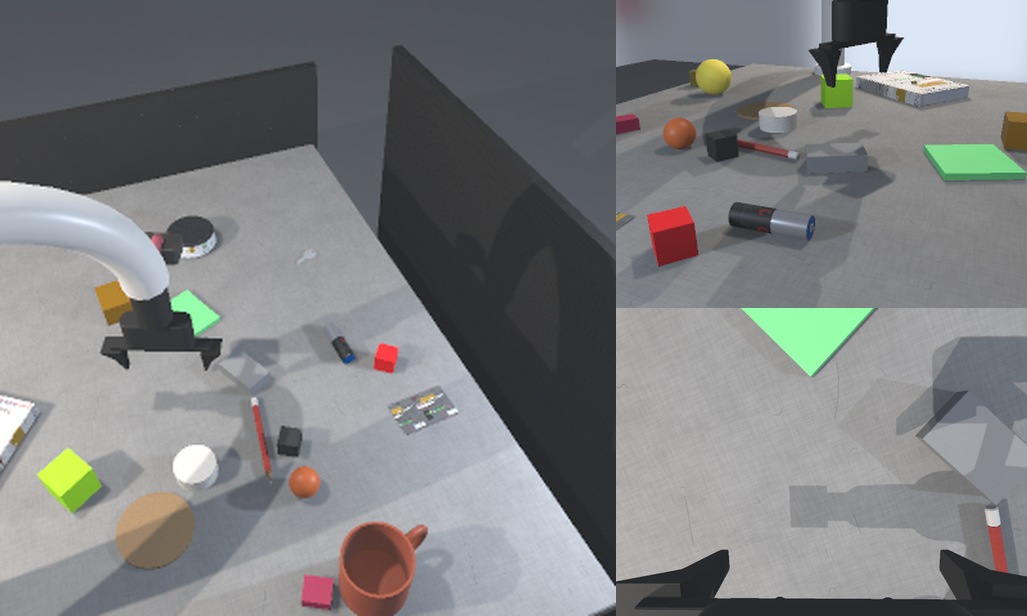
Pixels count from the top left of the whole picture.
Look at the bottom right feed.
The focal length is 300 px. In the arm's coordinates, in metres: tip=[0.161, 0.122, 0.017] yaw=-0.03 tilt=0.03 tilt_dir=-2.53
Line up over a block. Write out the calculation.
Block: pixel (977, 446)
Spot straight below the gripper: (835, 506)
Gap right in the image ~ 0.092 m
Gap up in the image ~ 0.048 m
Image right, in the arm's axes = (cos(yaw), sin(yaw)) = (cos(-0.03), sin(-0.03)) = (1.000, -0.030)
Image up, in the arm's axes = (-sin(yaw), cos(yaw)) = (0.030, 1.000)
Move = gap right * image right + gap up * image up = 0.092 * (1.000, -0.030) + 0.048 * (0.030, 1.000) = (0.093, 0.045) m
New position = tip + move = (0.161, 0.122) + (0.093, 0.045) = (0.254, 0.167) m
Length of the move = sqrt(0.093**2 + 0.045**2) = 0.103 m
Lined up already (within 0.02 m)? 0.103 >= 0.02, so no
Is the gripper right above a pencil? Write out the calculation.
Pencil: pixel (996, 538)
Spot straight below the gripper: (835, 506)
Gap right in the image ~ 0.116 m
Gap up in the image ~ -0.022 m
Image right, in the arm's axes = (cos(yaw), sin(yaw)) = (cos(-0.03), sin(-0.03)) = (1.000, -0.030)
Image up, in the arm's axes = (-sin(yaw), cos(yaw)) = (0.030, 1.000)
Move = gap right * image right + gap up * image up = 0.116 * (1.000, -0.030) + (-0.022) * (0.030, 1.000) = (0.115, -0.025) m
New position = tip + move = (0.161, 0.122) + (0.115, -0.025) = (0.276, 0.097) m
Length of the move = sqrt(0.115**2 + (-0.025)**2) = 0.118 m
Lined up (within 0.02 m)? 0.118 >= 0.02, so no
